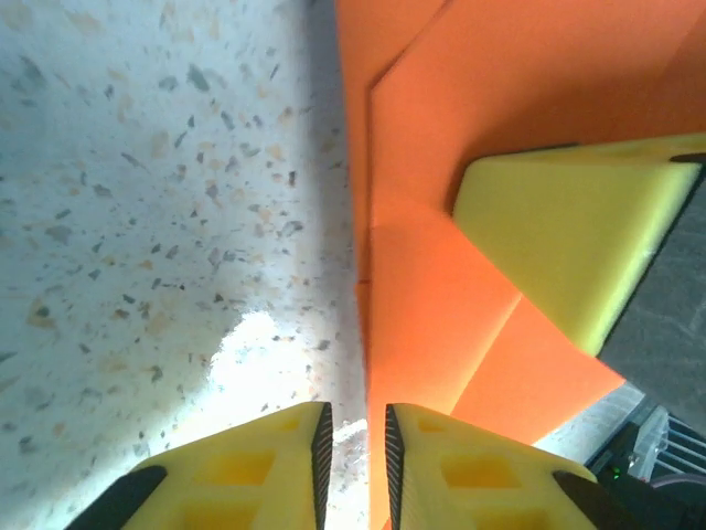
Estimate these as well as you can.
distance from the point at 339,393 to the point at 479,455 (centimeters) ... 6.9
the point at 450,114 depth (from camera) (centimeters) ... 9.2
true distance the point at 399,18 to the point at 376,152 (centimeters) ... 2.6
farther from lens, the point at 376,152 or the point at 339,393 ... point at 339,393
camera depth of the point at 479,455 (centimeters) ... 6.9
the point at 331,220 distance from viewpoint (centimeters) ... 11.4
